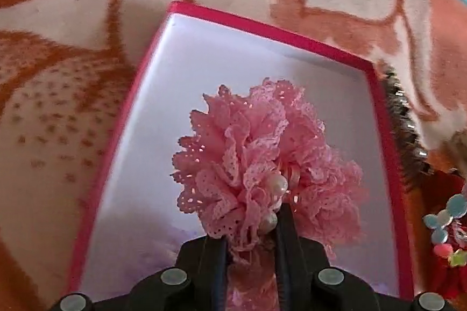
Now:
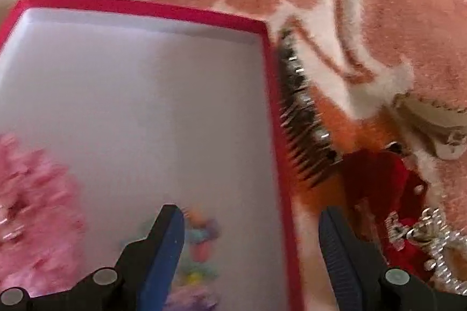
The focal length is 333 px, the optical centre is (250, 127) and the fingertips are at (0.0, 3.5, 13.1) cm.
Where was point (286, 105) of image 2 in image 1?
[391, 128]
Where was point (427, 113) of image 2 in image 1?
out of view
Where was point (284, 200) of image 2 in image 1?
[394, 198]
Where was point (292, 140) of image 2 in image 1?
[395, 155]
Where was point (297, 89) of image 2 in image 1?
[402, 117]
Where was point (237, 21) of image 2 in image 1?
[351, 58]
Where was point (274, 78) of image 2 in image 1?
[382, 107]
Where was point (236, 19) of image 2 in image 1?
[351, 57]
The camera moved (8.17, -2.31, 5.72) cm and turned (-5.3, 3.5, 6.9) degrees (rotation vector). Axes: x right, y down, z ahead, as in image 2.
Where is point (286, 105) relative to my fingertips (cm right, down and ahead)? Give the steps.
Match in image 1: (391, 128)
Lens distortion: too large to triangulate
Estimated depth ≈ 22.4 cm
Right of the camera = (x - centre x) · depth / focal length = (286 - 250) · 22.4 / 333 = 2.4 cm
Down from the camera = (y - centre y) · depth / focal length = (105 - 127) · 22.4 / 333 = -1.5 cm
Offset = (right, down, depth) - fingertips = (2.4, -1.5, 22.4) - (0.0, 3.5, 13.1) = (2.4, -5.0, 9.3) cm
Between the fingers? no
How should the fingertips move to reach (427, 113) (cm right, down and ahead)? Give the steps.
Match in image 1: out of view, so can't triangulate
Estimated depth ≈ 28.4 cm
Right of the camera ≈ 16.9 cm
Down from the camera ≈ -1.3 cm
Offset = (right, down, depth) - fingertips = (16.9, -1.3, 28.4) - (0.0, 3.5, 13.1) = (16.9, -4.8, 15.3) cm
Between the fingers? no
